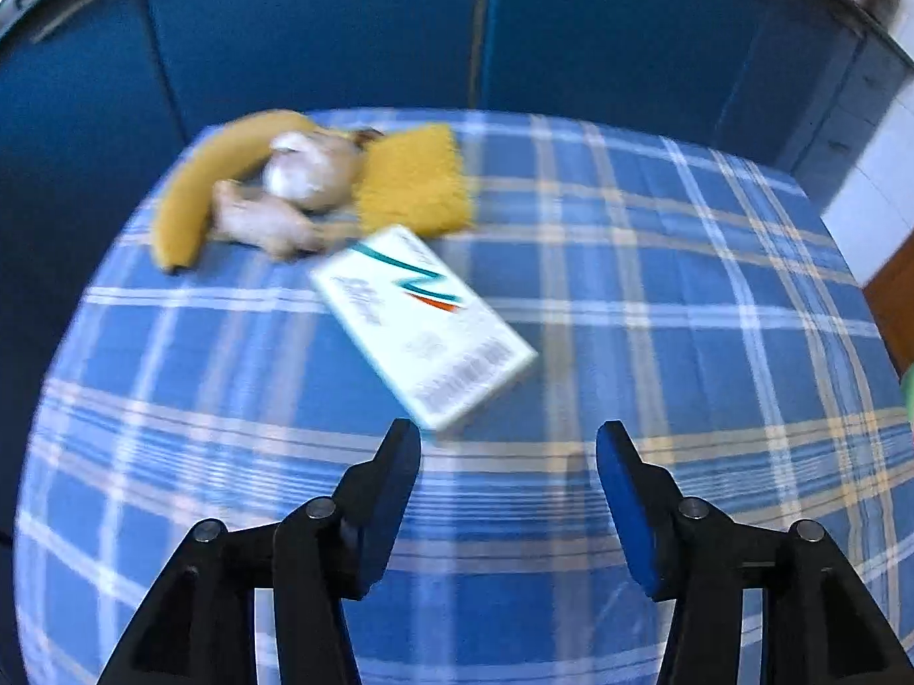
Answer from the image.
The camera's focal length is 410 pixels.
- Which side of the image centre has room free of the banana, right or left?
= right
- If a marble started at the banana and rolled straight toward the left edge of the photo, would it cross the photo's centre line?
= no
